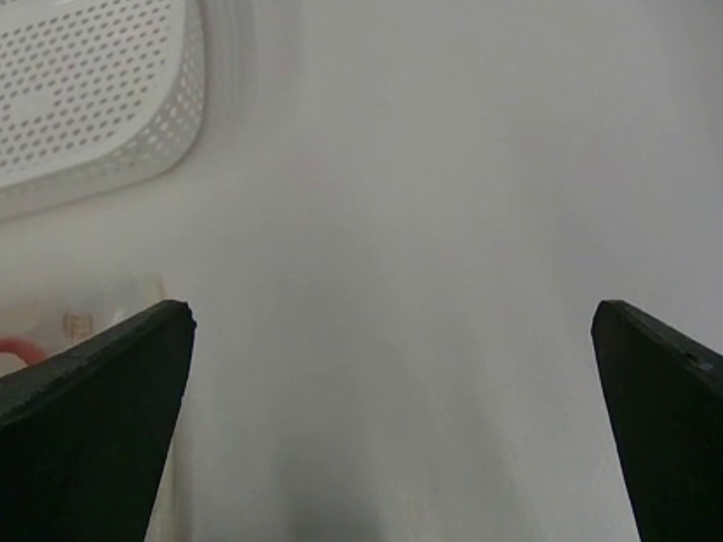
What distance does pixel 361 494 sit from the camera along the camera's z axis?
0.41 meters

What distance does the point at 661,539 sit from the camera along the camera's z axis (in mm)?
112

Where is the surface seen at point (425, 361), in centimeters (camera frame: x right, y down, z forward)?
(4.0, 5.5, 42.4)

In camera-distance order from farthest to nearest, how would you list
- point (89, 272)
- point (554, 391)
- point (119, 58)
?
1. point (119, 58)
2. point (89, 272)
3. point (554, 391)

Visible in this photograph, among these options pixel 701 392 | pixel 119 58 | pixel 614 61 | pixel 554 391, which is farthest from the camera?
pixel 119 58

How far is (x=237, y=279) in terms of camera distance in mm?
474

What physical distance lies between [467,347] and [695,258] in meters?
0.15

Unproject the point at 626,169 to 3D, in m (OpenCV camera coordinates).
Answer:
(0.169, -0.064, 0.421)

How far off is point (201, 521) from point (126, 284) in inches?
6.71

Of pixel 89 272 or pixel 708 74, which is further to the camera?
pixel 89 272

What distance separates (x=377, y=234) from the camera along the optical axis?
0.46 m

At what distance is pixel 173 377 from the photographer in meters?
0.14

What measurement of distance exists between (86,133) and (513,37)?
0.34 meters

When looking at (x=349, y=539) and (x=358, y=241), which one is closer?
(x=349, y=539)

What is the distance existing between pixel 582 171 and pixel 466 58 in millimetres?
119

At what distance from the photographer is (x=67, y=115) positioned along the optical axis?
55.0cm

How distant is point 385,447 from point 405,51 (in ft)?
0.90

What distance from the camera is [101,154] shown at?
0.43m

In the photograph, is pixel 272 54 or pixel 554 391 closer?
pixel 554 391

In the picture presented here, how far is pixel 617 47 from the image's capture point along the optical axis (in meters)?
0.44

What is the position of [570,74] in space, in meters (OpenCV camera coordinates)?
(0.142, -0.134, 0.448)

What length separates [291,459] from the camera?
43.1 centimetres

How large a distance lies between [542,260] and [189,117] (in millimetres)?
262
